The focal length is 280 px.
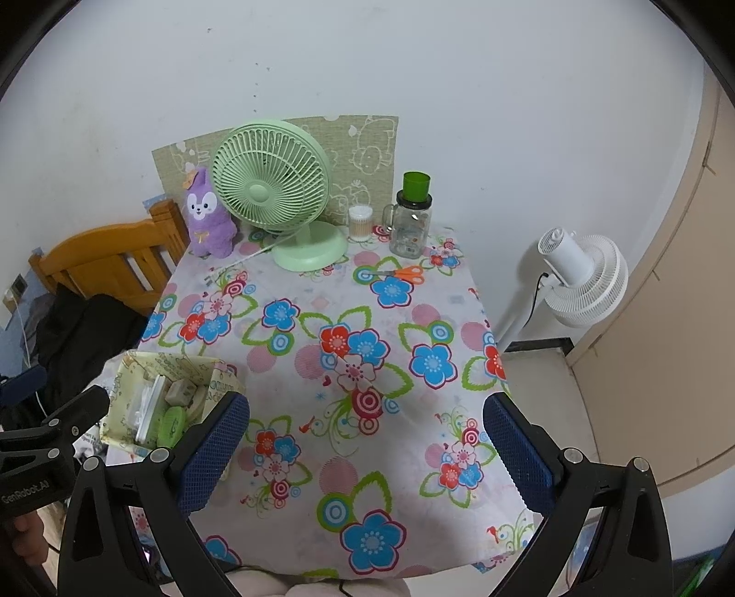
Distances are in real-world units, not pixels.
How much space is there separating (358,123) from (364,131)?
0.075 ft

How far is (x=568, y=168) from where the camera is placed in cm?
55.0

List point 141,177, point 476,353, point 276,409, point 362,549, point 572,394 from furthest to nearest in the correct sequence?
point 572,394
point 141,177
point 476,353
point 276,409
point 362,549

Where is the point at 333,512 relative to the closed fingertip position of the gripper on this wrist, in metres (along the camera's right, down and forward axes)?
(-0.043, 0.226, 0.178)

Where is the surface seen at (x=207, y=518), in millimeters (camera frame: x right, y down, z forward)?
(-227, 294, 281)

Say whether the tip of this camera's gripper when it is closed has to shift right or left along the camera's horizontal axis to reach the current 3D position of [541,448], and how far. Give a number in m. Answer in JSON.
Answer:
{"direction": "right", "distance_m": 0.053}

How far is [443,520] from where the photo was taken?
0.296 m

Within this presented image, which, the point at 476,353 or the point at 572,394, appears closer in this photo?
the point at 476,353

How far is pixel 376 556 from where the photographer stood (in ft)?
0.875

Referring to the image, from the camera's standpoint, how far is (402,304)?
53.5cm

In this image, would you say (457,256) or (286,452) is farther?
(457,256)

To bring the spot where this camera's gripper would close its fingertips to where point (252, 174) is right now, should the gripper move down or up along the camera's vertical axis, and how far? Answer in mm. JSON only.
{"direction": "up", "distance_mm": 251}

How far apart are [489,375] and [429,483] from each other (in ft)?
0.679

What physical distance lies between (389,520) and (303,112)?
73.7 cm

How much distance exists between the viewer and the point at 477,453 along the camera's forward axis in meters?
0.357

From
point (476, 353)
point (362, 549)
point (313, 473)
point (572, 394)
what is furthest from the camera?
point (572, 394)

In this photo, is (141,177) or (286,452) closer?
(286,452)

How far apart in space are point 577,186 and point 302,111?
76.1 cm

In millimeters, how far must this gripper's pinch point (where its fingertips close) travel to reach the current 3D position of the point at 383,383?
313

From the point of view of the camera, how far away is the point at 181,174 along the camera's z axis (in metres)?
0.539

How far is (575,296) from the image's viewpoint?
60.6 centimetres

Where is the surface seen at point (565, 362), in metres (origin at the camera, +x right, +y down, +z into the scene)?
(1.101, 0.264, 1.255)

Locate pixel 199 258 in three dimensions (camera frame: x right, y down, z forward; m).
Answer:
(-0.425, -0.144, 0.628)

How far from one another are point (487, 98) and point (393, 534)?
0.810 meters

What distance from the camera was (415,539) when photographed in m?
0.281

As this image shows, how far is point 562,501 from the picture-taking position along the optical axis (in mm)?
45

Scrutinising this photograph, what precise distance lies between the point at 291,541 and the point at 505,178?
2.815ft
